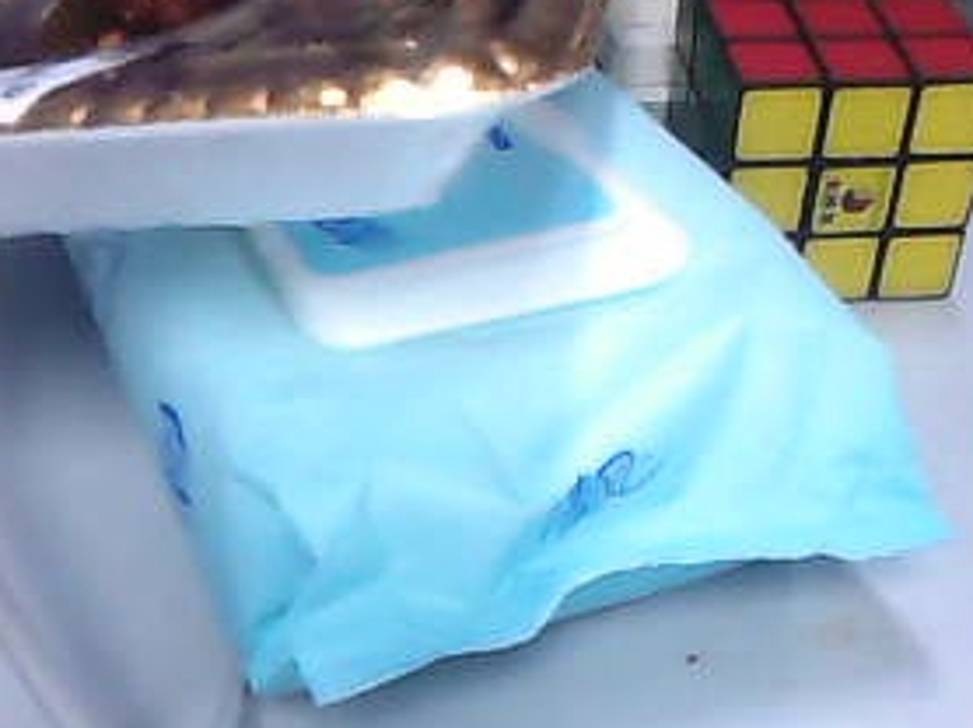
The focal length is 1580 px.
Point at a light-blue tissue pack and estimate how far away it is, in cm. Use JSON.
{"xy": [404, 505], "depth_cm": 24.1}
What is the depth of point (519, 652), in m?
0.269
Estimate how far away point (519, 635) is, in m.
0.246
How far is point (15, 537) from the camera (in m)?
0.286
